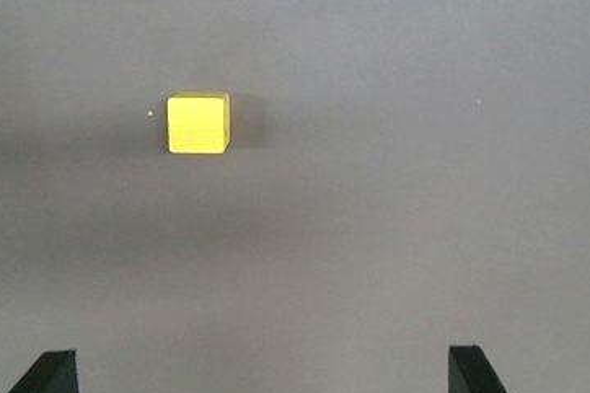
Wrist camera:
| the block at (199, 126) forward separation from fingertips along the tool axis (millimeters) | 393 |
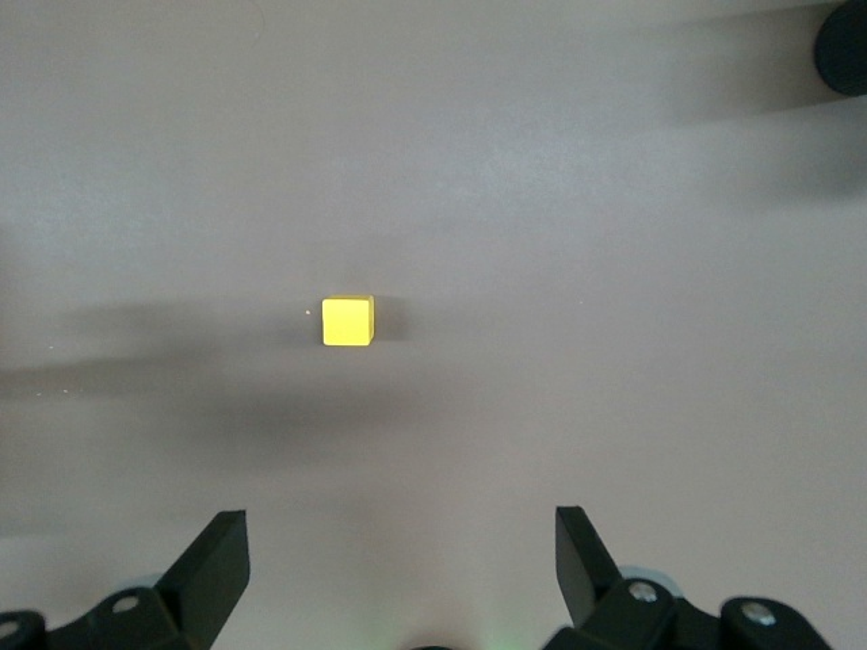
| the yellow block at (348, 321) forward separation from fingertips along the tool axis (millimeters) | 392 |
